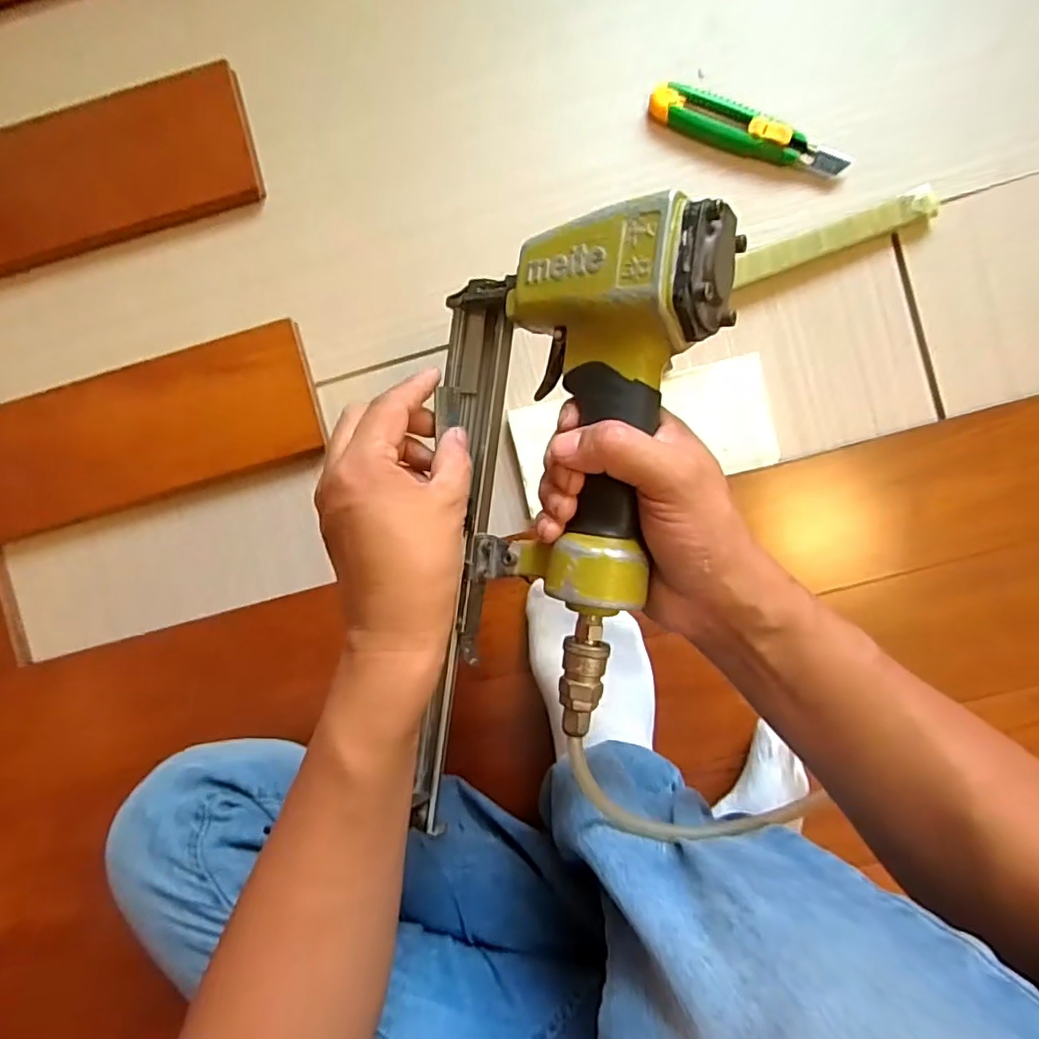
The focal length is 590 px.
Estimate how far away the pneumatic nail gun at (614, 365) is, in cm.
33.9
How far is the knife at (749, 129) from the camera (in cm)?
51.7
